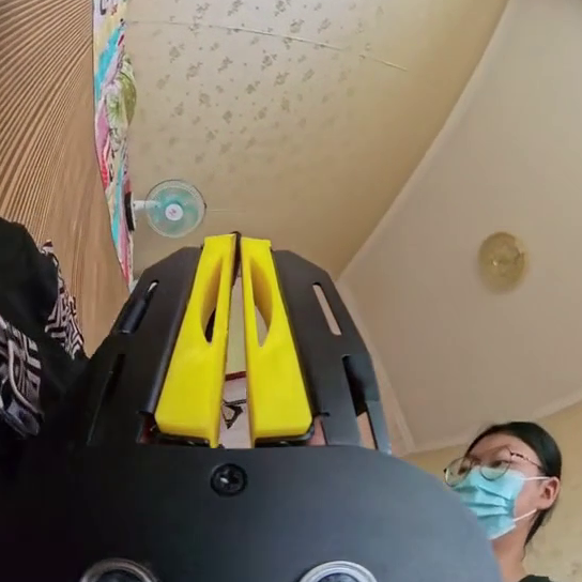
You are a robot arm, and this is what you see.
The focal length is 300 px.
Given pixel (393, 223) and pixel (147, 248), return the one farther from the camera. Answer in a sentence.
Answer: Comparing pixel (393, 223) with pixel (147, 248), the object at greater depth is pixel (393, 223).
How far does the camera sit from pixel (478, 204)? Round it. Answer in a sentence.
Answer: The depth of pixel (478, 204) is 2.2 meters.
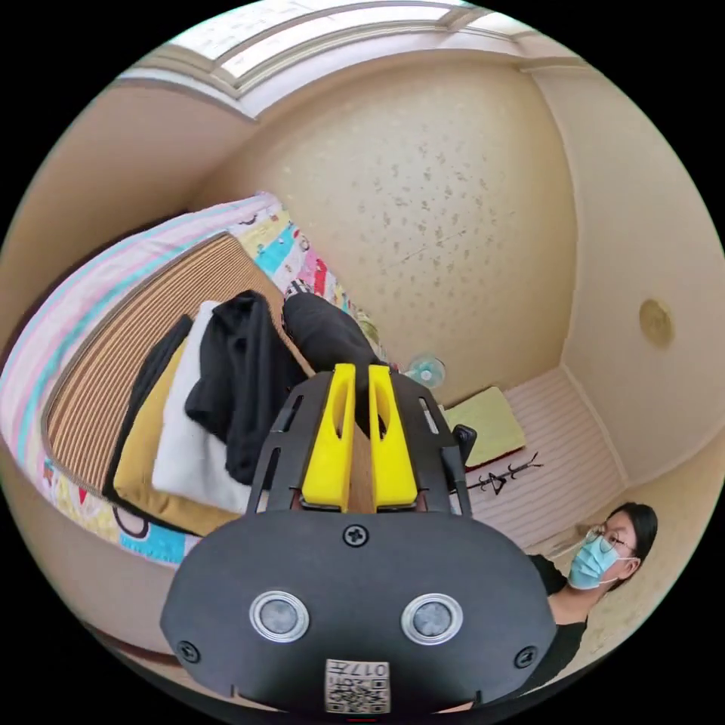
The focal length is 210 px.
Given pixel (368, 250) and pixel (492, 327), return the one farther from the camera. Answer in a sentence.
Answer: Comparing pixel (368, 250) with pixel (492, 327), the object at greater depth is pixel (492, 327).
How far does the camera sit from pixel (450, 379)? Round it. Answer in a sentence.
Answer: The depth of pixel (450, 379) is 2.7 meters.
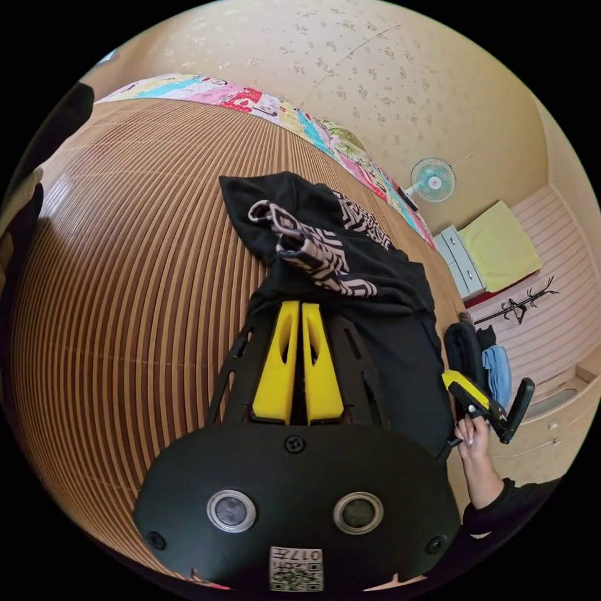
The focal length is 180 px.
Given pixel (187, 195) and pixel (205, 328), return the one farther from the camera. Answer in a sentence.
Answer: Comparing pixel (187, 195) with pixel (205, 328), the object at greater depth is pixel (187, 195).
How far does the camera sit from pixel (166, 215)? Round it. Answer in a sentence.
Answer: The depth of pixel (166, 215) is 0.1 meters.
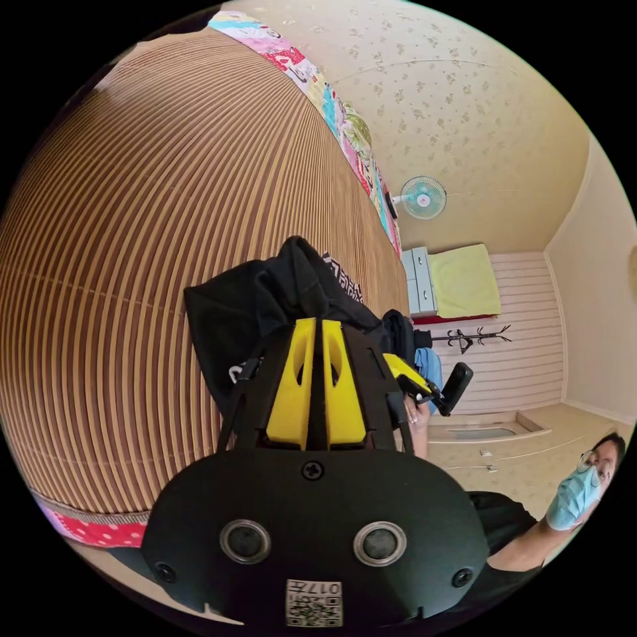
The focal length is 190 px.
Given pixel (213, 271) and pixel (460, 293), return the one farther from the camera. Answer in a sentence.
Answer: Comparing pixel (213, 271) with pixel (460, 293), the object at greater depth is pixel (460, 293).
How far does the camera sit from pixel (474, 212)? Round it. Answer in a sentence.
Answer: The depth of pixel (474, 212) is 1.4 meters.
